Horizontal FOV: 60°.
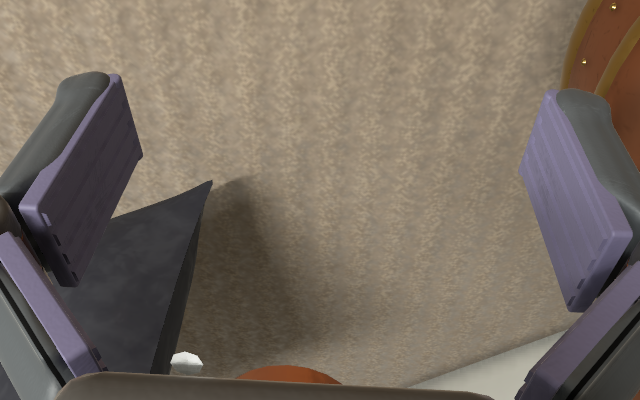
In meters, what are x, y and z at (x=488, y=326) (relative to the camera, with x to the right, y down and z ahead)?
(0.337, 0.253, 1.107)

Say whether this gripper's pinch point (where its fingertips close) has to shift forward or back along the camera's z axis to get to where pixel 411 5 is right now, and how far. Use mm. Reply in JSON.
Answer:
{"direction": "forward", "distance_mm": 514}

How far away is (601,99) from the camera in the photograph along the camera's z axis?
4.73 inches

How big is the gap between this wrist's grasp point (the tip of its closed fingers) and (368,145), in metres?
0.671

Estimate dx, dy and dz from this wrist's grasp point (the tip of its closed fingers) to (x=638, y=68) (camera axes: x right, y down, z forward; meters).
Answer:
(0.290, -0.102, 0.373)

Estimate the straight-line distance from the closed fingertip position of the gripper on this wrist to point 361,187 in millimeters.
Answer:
726

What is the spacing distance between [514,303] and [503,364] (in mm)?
185

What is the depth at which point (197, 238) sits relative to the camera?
0.726 m

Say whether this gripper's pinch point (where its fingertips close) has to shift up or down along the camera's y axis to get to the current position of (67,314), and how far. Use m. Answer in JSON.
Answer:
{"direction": "down", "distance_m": 0.036}

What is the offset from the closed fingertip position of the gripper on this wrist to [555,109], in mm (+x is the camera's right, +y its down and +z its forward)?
(48, 0, -16)

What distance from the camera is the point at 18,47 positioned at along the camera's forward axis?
0.718m

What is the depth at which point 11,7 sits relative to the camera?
0.679m

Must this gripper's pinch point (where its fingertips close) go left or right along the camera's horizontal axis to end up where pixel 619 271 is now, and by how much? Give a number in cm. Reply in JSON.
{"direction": "right", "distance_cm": 5.4}

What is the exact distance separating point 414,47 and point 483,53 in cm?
8.6

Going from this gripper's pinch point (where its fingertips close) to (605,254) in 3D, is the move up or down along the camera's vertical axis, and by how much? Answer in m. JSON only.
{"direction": "down", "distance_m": 0.029}

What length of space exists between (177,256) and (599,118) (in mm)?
607

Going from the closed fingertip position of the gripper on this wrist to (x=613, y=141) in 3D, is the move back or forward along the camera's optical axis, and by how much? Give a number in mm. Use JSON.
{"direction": "back", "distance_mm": 24}

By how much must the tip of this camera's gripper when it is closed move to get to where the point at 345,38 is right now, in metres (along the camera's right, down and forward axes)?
(0.029, -0.180, 0.548)

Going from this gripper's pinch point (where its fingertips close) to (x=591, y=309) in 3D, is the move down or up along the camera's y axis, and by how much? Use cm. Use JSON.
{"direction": "down", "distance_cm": 3.6}

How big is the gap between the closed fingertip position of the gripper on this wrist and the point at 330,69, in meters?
0.599
